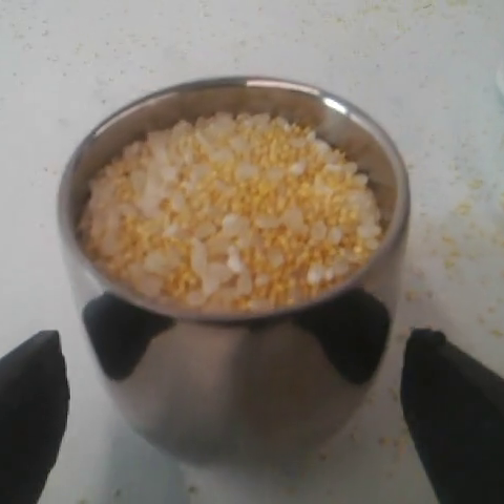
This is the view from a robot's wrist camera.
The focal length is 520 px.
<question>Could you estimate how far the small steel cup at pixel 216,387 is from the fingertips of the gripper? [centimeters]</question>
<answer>2.9</answer>
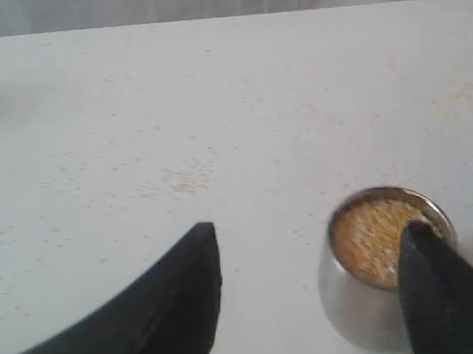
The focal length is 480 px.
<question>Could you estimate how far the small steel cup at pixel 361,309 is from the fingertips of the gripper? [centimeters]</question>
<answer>15.0</answer>
